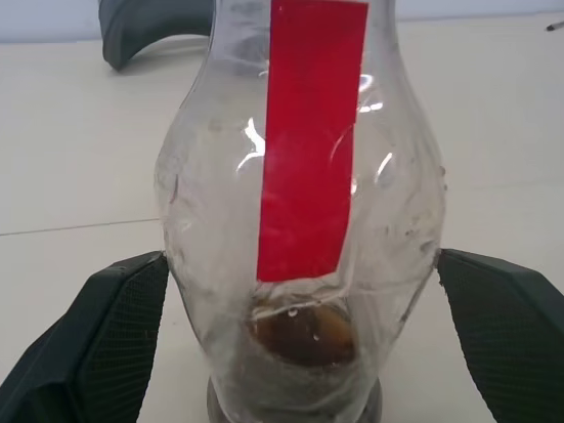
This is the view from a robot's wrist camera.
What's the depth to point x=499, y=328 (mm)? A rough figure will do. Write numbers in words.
Seventy-six millimetres.
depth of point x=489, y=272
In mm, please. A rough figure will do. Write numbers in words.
Eighty millimetres.
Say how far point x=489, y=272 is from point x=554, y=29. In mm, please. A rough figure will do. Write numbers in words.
Five hundred sixty-seven millimetres.
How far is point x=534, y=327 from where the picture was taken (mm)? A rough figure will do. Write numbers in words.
Sixty-eight millimetres.
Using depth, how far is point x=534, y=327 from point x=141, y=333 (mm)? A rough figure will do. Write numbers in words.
Seventy-two millimetres.
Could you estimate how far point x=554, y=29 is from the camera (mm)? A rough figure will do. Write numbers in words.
Five hundred five millimetres.
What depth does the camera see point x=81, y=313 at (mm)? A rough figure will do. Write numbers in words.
Sixty-five millimetres.
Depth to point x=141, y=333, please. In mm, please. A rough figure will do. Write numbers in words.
Eighty millimetres.
